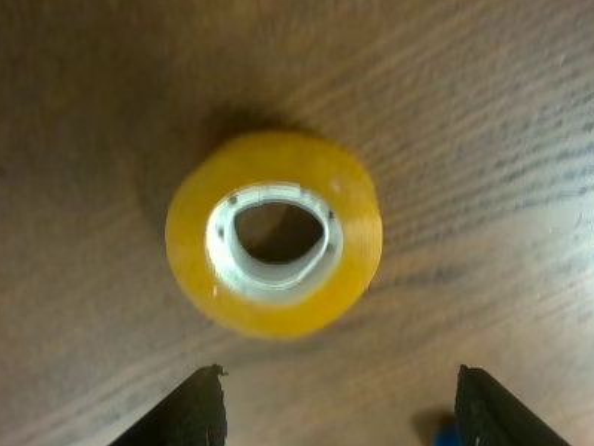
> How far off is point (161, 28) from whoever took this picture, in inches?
5.0 in
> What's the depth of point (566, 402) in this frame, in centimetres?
16.1 cm
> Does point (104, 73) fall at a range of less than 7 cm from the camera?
no
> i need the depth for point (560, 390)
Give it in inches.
6.3 in
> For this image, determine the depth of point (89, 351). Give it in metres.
0.168 m
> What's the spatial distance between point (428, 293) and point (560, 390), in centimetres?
6.2 cm
